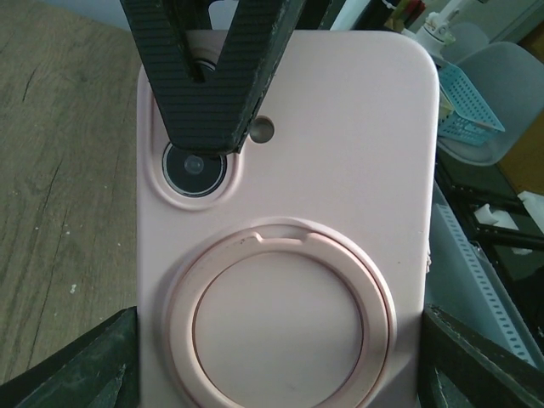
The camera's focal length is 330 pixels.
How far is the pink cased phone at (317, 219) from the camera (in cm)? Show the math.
Physical size: about 7.3 cm
Opposite edges: (138, 219), (428, 219)
Apparent size = 428 - 138 = 290 px
Depth = focal length * physical size / apparent size = 330 * 7.3 / 290 = 8.3 cm
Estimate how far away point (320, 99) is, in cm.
8.0
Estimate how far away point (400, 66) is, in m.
0.079
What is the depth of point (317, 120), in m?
0.080
